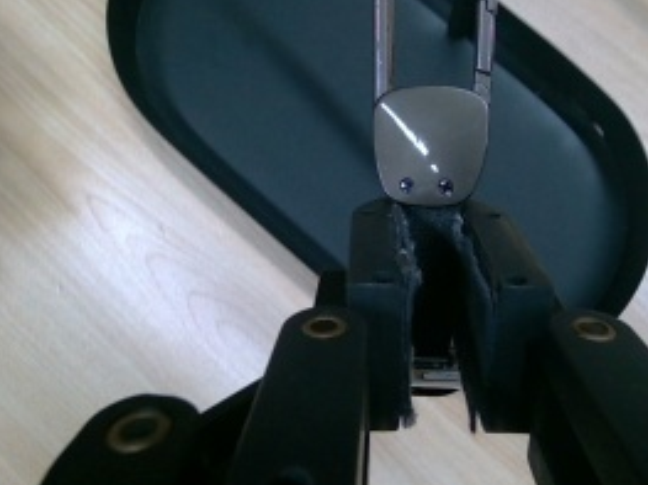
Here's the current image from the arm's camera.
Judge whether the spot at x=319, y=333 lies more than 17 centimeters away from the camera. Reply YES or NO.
NO.
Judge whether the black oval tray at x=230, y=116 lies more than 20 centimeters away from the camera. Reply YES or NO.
YES.
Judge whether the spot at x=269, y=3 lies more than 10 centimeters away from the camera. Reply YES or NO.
YES.
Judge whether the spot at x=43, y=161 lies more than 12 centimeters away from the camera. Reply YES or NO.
YES.
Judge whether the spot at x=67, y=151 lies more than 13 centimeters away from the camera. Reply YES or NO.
YES.
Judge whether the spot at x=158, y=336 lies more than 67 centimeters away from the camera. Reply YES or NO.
NO.
